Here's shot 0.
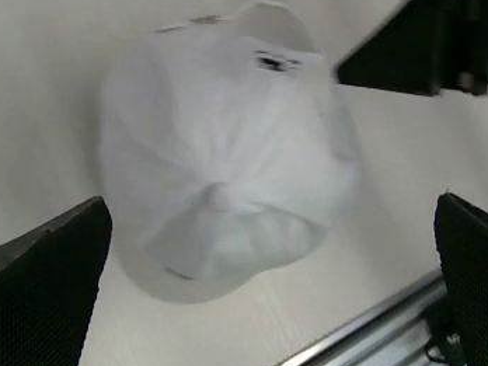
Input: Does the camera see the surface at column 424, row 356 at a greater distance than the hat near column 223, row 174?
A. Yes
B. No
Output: A.
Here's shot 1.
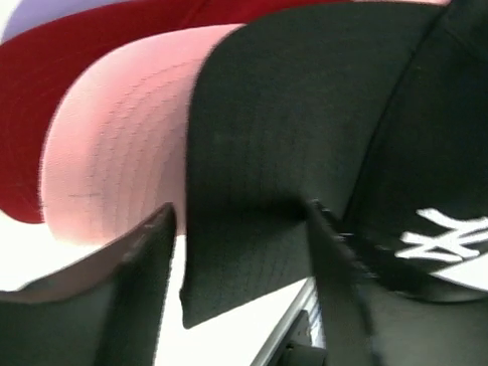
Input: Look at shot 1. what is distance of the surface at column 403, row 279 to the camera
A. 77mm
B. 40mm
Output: A.
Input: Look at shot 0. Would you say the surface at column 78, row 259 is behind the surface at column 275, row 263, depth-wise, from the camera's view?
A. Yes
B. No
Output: B.
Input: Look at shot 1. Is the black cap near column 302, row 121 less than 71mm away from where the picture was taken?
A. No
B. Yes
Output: A.
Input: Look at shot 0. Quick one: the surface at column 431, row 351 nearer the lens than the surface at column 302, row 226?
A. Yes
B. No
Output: B.
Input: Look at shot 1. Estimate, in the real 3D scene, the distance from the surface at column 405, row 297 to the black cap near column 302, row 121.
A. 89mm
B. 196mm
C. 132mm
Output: A.
